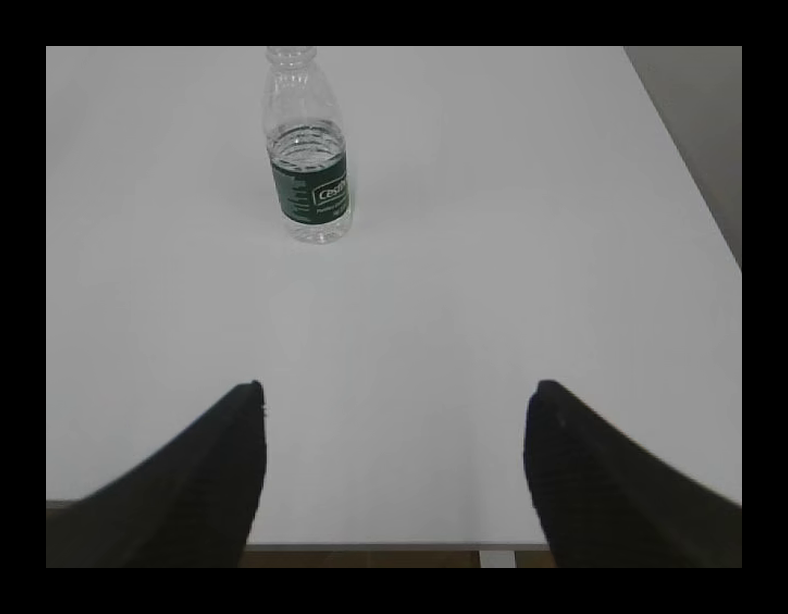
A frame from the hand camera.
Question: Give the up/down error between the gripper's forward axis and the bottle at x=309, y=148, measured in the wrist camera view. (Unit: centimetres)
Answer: I'd say 0.5 centimeters up.

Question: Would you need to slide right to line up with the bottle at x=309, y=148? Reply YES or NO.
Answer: NO.

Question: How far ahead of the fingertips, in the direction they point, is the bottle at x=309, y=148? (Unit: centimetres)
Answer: Something like 29.5 centimeters.

